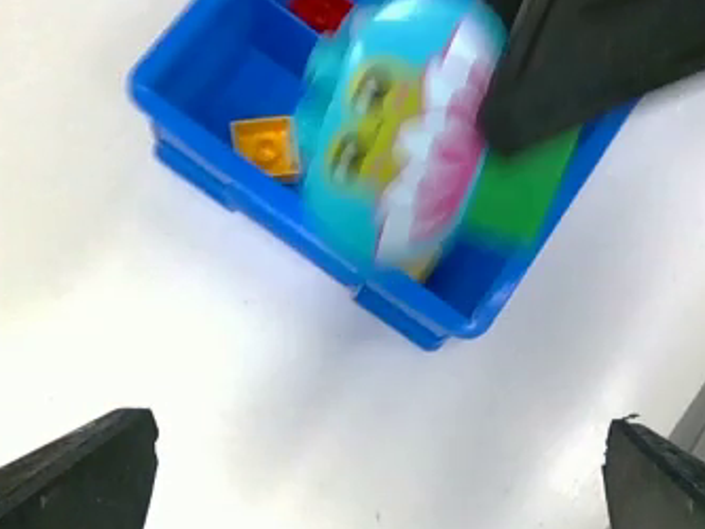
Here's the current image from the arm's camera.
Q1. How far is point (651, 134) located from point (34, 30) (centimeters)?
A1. Estimated: 36.3 centimetres.

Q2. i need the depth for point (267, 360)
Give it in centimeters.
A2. It's 44.9 centimetres away.

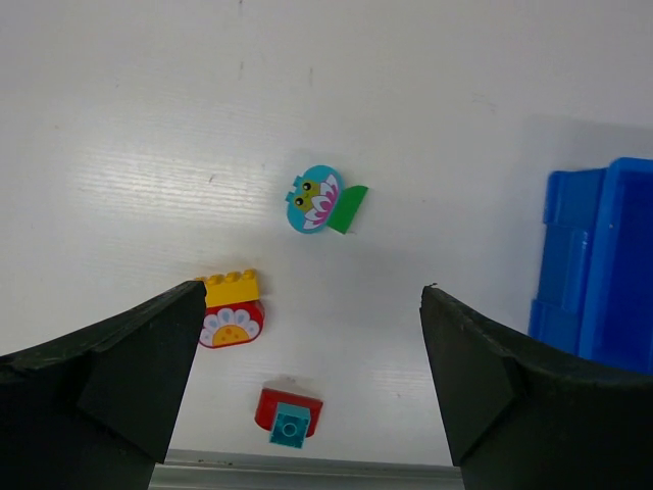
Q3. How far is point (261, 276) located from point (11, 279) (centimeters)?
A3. Estimated: 22.9 centimetres.

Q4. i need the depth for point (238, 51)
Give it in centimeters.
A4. It's 36.5 centimetres away.

